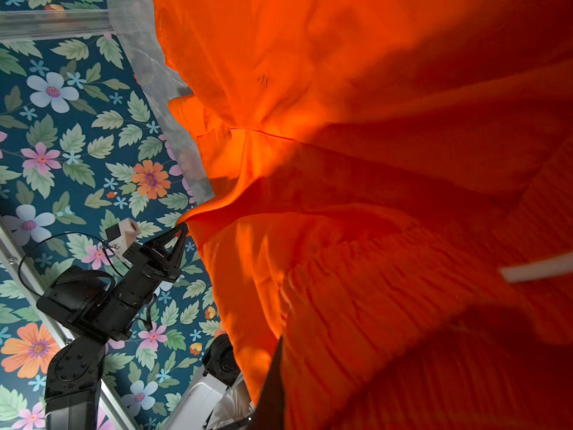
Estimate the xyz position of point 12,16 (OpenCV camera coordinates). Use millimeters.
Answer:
(-588, -400, 539)

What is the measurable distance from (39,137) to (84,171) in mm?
105

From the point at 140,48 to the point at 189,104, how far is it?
0.259 meters

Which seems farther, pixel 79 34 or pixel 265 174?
pixel 79 34

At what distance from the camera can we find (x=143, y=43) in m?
0.456

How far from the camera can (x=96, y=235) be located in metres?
0.655

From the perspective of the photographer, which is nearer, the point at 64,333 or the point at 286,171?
the point at 286,171

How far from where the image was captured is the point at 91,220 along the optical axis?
0.648 meters

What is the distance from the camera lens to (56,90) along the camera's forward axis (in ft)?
1.983

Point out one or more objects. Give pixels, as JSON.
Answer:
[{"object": "orange shorts", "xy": [403, 223]}]

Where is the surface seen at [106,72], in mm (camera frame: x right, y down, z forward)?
(-475, -355, 652)

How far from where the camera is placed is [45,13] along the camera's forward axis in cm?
56.1

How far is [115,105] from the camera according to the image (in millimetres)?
665

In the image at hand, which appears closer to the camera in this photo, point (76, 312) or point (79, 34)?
point (76, 312)

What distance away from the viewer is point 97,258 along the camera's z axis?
2.154 ft

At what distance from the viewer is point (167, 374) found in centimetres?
73.8

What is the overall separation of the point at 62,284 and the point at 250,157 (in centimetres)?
39.0

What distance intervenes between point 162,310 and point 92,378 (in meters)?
0.358
